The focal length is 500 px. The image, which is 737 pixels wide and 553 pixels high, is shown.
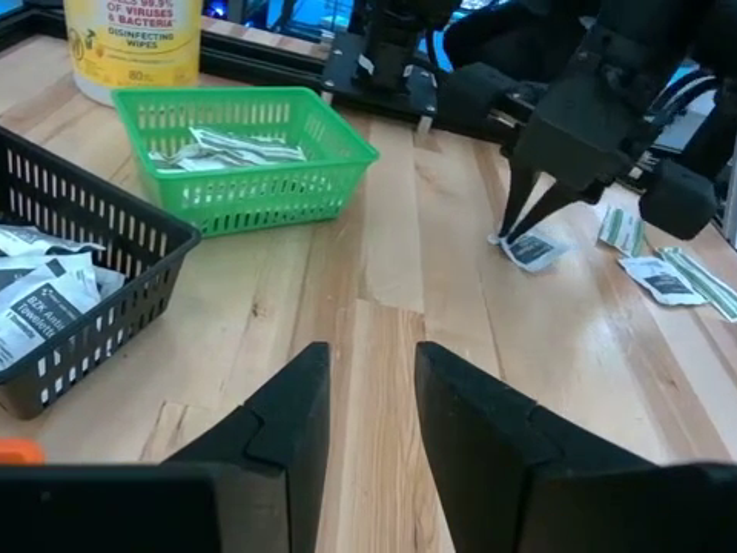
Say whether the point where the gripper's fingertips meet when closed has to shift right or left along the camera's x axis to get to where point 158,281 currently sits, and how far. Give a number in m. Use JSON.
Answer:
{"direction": "left", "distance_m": 0.102}

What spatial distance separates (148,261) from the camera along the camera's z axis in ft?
0.847

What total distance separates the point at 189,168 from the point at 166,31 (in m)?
0.155

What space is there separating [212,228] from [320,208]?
0.262ft

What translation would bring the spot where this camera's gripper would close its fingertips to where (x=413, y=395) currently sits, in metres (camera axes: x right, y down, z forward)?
(0.022, 0.044, 0.161)

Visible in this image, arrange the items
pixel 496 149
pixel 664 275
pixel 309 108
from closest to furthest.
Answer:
pixel 309 108, pixel 664 275, pixel 496 149

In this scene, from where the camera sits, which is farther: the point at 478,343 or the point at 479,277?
the point at 479,277

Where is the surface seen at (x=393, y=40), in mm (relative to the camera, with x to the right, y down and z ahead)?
(25, -237, 504)

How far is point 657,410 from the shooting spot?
30.9cm

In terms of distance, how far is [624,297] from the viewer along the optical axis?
396mm

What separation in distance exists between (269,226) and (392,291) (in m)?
0.098

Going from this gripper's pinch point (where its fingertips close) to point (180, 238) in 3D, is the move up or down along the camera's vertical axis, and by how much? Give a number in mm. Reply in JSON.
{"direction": "up", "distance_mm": 39}

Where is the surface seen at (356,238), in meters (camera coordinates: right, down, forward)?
(-0.009, -0.027, 0.365)

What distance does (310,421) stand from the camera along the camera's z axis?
0.073 metres

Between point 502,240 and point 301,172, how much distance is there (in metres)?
0.174

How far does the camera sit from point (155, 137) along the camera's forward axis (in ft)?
1.163

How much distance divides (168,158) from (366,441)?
22.3 centimetres

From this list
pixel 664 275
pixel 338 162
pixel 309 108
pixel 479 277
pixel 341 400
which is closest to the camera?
pixel 341 400

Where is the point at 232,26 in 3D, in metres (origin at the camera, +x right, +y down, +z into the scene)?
(-0.178, -0.326, 0.637)

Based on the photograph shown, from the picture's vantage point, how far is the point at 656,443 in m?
0.289

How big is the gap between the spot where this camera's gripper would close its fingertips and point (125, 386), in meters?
0.170

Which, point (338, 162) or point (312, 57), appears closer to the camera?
point (338, 162)

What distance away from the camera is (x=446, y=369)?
0.091 meters

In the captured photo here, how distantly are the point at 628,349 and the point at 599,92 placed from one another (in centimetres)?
17.2

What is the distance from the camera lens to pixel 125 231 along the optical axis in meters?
0.255

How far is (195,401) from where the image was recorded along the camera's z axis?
9.13 inches

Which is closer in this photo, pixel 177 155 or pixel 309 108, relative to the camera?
pixel 177 155
